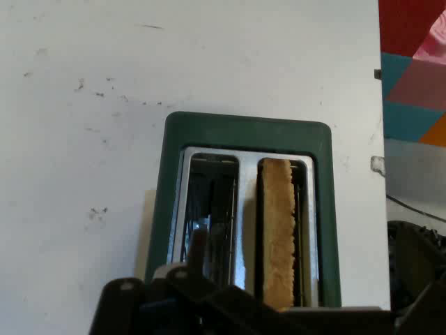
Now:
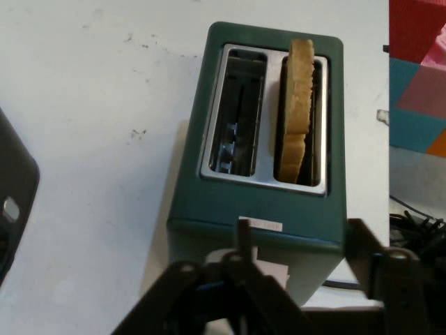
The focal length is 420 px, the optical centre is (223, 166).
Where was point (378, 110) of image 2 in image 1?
[372, 157]
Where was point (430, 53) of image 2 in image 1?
[423, 44]
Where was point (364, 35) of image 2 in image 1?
[352, 60]
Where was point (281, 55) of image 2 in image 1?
[257, 157]
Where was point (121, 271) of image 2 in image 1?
out of view
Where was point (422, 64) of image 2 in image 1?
[415, 57]
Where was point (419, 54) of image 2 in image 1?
[411, 48]
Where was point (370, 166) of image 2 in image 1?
[366, 232]
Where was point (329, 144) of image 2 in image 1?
[321, 290]
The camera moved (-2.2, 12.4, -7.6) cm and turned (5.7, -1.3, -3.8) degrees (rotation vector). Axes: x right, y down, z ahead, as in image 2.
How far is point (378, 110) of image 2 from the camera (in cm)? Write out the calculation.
Same point in image 1: (372, 157)
Lens distortion: small
Without the rotation = (372, 157) rotated by (-5.7, 1.3, 3.8) degrees = (382, 209)
Disparity in y = 209 - 110 = 99 px
Pixels from centre = 209 - 166 = 43 px
Depth = (focal length · move down - pixels from centre · move ahead) / disparity = (420 · 12.4 - 43 · (-7.6)) / 99 = (5208 - (-326.8)) / 99 = 5534.8 / 99 = 55.9 cm
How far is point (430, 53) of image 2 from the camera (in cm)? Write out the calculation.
Same point in image 1: (423, 44)
Lens distortion: small
Without the rotation = (423, 44) rotated by (-5.7, 1.3, 3.8) degrees = (436, 101)
Disparity in y = 101 - 53 = 48 px
Pixels from centre = 101 - 166 = -65 px
Depth = (focal length · move down - pixels from centre · move ahead) / disparity = (420 · 12.4 - (-65) · (-7.6)) / 48 = (5208 - 494) / 48 = 4714 / 48 = 98.2 cm
